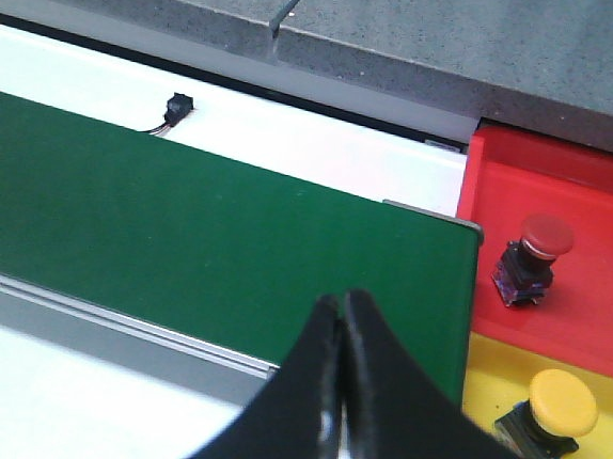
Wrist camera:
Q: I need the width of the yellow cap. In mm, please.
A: roughly 37 mm
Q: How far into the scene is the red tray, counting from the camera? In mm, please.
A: roughly 431 mm
